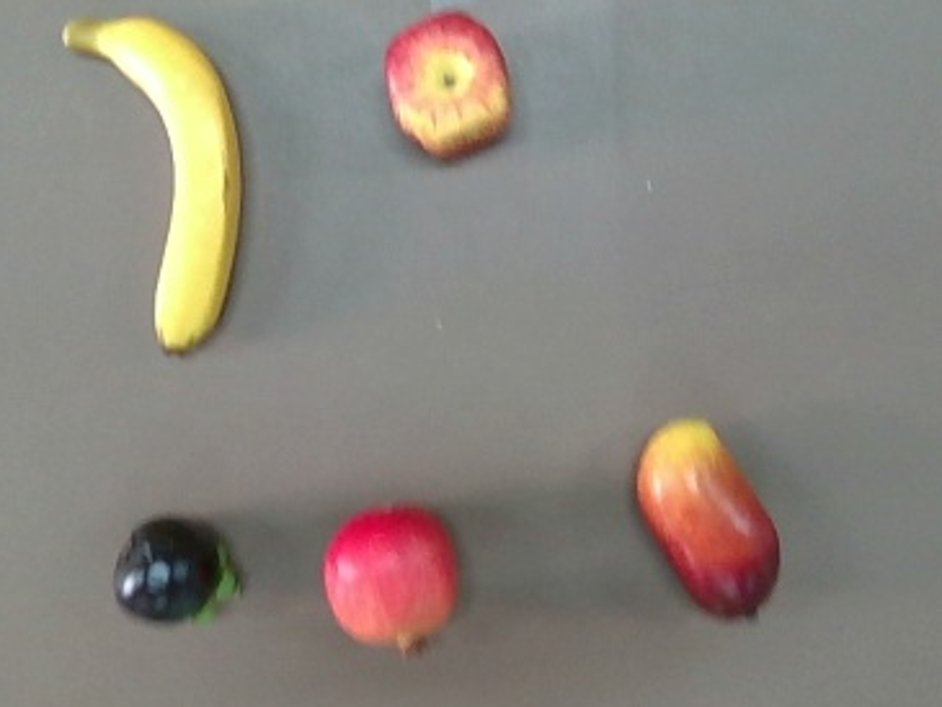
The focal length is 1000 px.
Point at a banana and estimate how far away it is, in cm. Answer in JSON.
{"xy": [184, 171], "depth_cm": 54.0}
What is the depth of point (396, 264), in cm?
58.6
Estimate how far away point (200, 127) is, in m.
0.537
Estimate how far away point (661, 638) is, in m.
0.631
